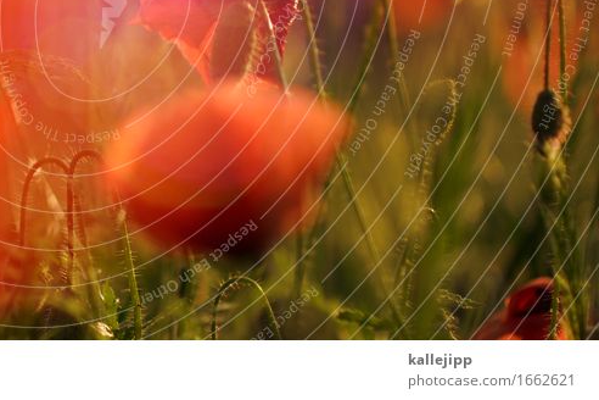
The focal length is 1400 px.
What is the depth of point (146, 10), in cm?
36.5
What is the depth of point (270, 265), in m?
0.37
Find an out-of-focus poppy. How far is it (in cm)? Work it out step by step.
Pixel: (224, 165)
Opposite edges: (112, 189), (343, 135)
Span in pixels = sqrt((343 - 112)**2 + (189 - 135)**2) = 237 px
Real span ~ 6.2 cm
Depth = focal length * real span / span in pixels = 1400 * 6.2 / 237 = 36.6 cm
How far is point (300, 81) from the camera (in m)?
0.37
